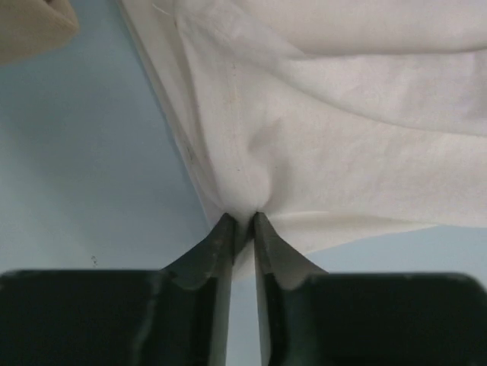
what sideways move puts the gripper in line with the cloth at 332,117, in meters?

right 0.050 meters

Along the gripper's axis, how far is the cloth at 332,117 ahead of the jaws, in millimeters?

about 47 millimeters

